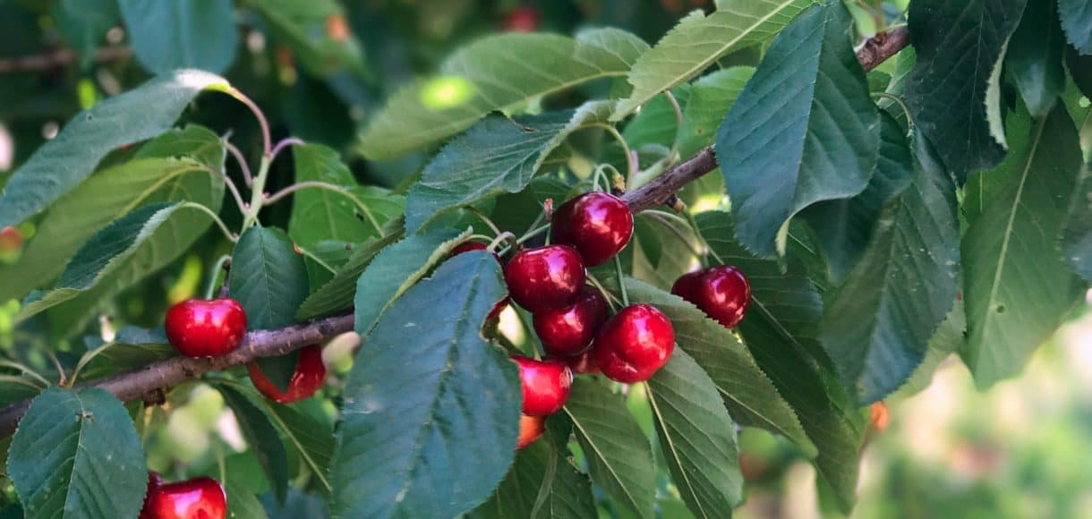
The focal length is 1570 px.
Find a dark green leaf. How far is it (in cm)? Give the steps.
Pixel: (897, 286)
Edges: (857, 394), (942, 166)
Apparent span = √((942 - 857)² + (394 - 166)²) = 243 px
Physical span ≈ 6.3 cm
Distance = focal length · physical span / apparent span = 1570 · 6.3 / 243 = 40.7 cm
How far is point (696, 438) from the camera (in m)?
0.446
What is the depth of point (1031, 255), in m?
0.452
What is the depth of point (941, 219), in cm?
41.8
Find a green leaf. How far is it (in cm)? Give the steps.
Pixel: (495, 83)
Edges: (363, 133), (632, 35)
Apparent span = √((632 - 363)² + (133 - 35)²) = 286 px
Physical span ≈ 9.1 cm
Distance = focal length · physical span / apparent span = 1570 · 9.1 / 286 = 50.0 cm
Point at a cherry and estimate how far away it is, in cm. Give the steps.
Pixel: (593, 225)
Edges: (550, 224), (632, 226)
Apparent span = √((632 - 550)² + (226 - 224)²) = 82 px
Physical span ≈ 2.3 cm
Distance = focal length · physical span / apparent span = 1570 · 2.3 / 82 = 44.0 cm
